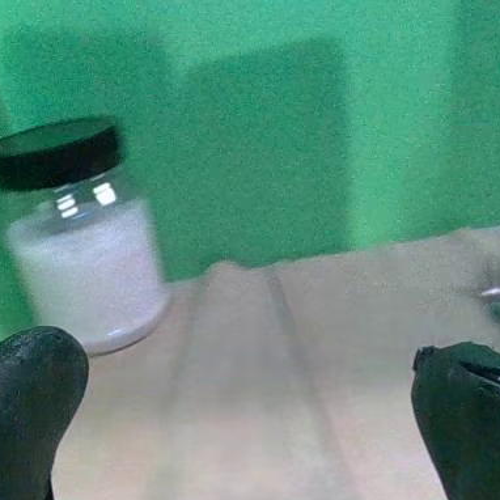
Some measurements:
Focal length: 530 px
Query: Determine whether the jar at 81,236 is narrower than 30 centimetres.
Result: Yep.
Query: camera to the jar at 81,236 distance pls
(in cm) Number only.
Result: 37.5
